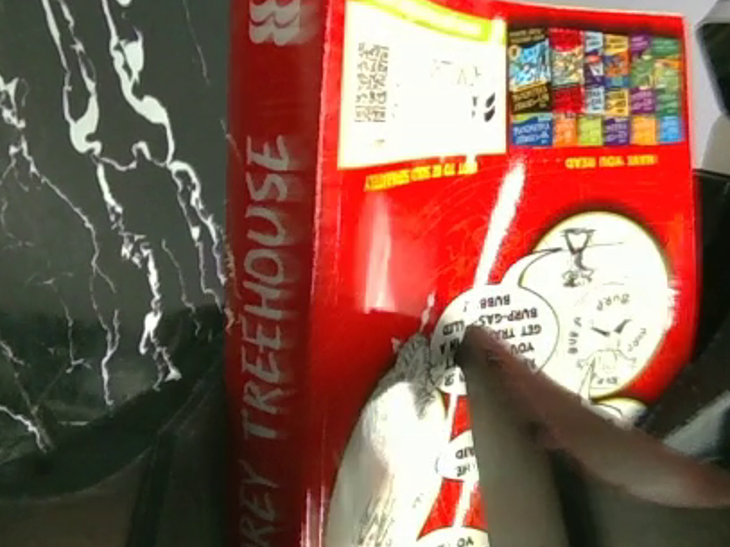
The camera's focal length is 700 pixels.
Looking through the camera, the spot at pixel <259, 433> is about 3in away.
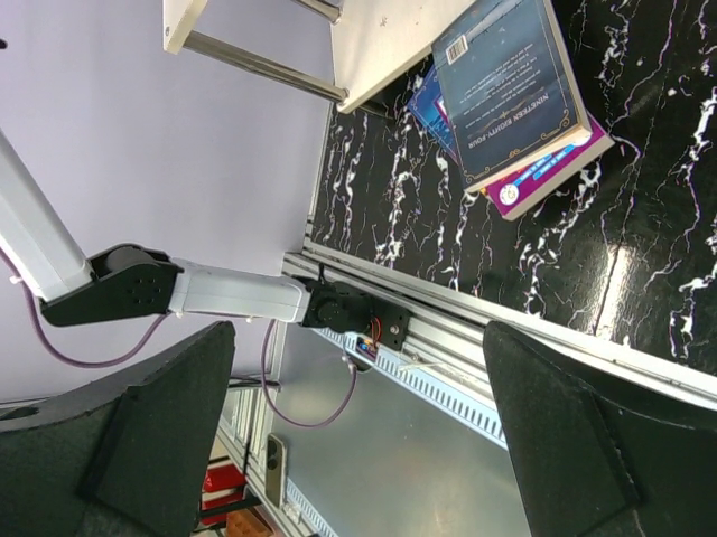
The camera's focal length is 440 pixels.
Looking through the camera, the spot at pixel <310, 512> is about 34in away.
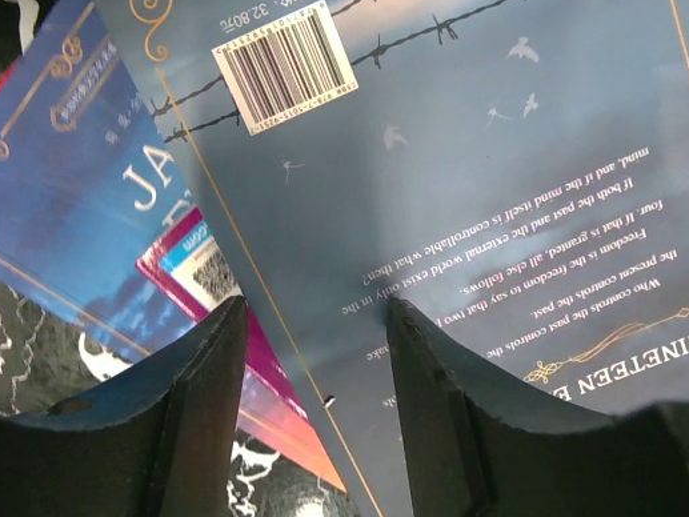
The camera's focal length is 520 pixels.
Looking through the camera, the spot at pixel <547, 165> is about 6in away.
